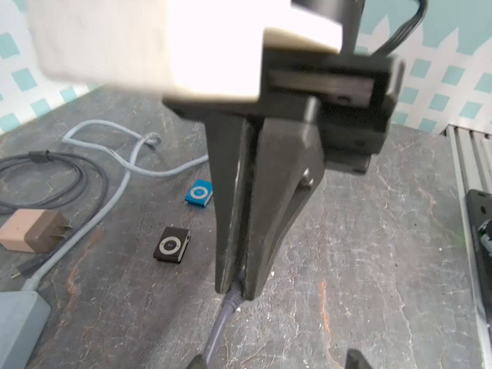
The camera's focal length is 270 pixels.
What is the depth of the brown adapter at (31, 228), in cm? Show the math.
Real size ≈ 4.7 cm
Edges: (31, 252), (32, 208)
Size in pixels = √((32 - 31)² + (252 - 208)²) = 44 px
Depth = focal length · real size / size in pixels = 270 · 4.7 / 44 = 28.8 cm
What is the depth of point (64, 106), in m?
0.493
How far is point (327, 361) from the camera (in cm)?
24.3
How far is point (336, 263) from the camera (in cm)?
31.5
